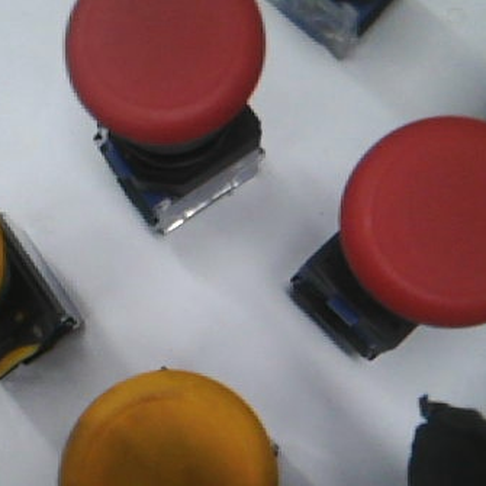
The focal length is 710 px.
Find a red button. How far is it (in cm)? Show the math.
Location: (449, 206)
Edge pixels: (450, 118), (450, 325)
Apparent size = 325 - 118 = 207 px
Physical size ≈ 3.8 cm
Distance = focal length · physical size / apparent size = 710 · 3.8 / 207 = 13.0 cm
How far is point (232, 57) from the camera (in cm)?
13.1
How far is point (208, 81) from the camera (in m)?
0.130
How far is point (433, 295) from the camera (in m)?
0.124
